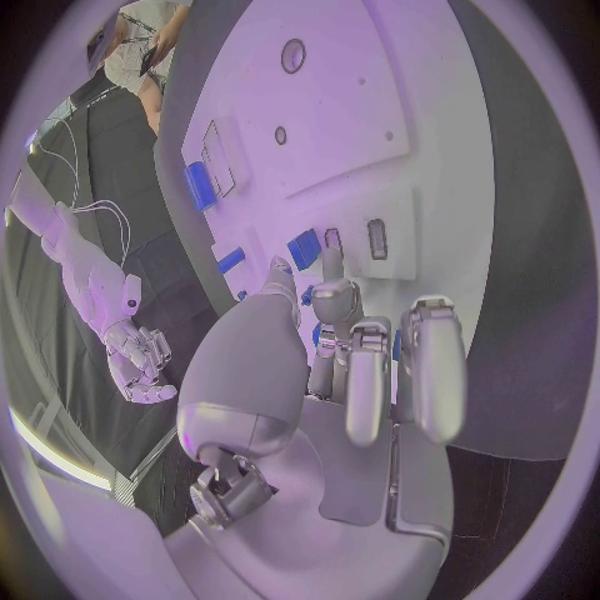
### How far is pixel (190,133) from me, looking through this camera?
~18.8 cm

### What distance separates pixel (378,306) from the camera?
~14.8 cm

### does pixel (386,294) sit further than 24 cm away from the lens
no

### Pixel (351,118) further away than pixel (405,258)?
no

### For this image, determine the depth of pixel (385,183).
~9.1 cm

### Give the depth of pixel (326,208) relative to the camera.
~12.3 cm

